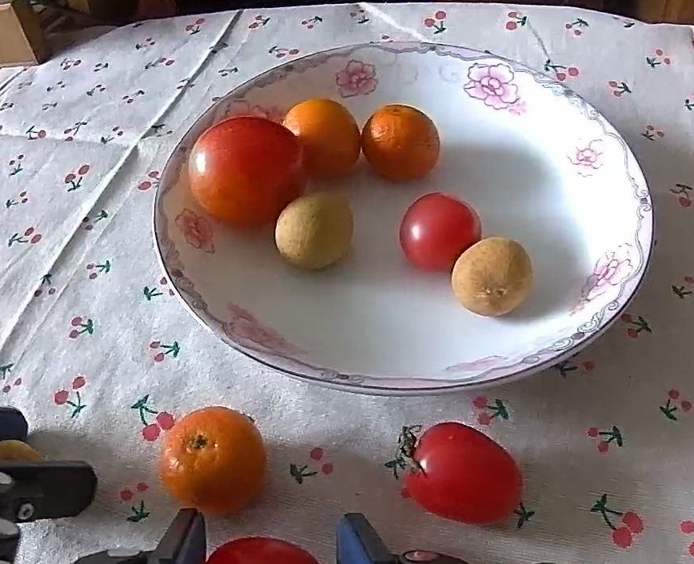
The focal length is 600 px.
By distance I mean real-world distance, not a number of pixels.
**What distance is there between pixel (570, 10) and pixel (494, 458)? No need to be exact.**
about 27 centimeters

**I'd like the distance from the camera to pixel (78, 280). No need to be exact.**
about 24 centimeters

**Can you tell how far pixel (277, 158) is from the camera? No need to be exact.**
about 21 centimeters

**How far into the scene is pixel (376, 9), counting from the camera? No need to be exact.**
about 35 centimeters

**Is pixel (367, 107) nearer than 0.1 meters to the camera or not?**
no

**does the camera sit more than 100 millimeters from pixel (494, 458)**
yes

